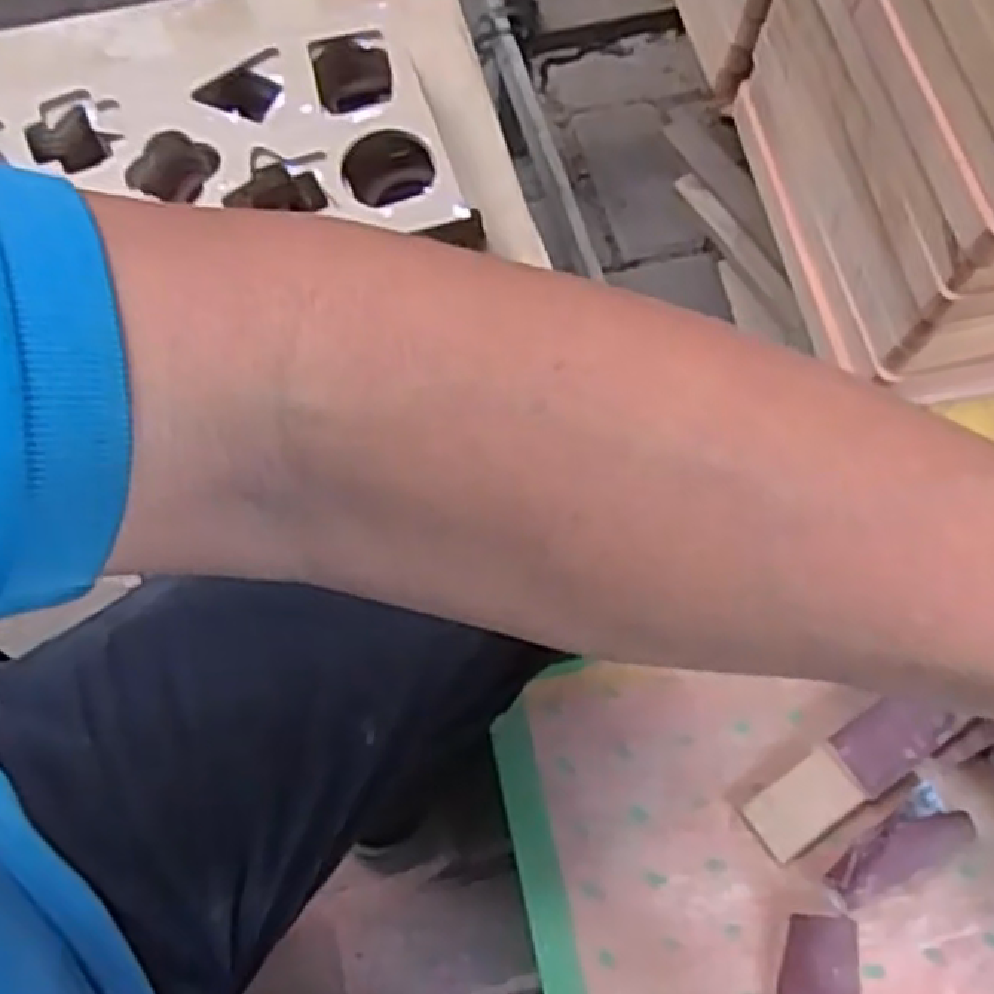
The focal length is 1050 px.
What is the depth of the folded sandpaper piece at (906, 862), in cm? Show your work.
Opposite edges: (833, 891), (968, 814)
True span ≈ 9.9 cm
Apparent span = sqrt((968 - 833)^2 + (891 - 814)^2) = 155 px
Distance from the camera = focal length * true span / apparent span = 1050 * 9.9 / 155 = 67.1 cm
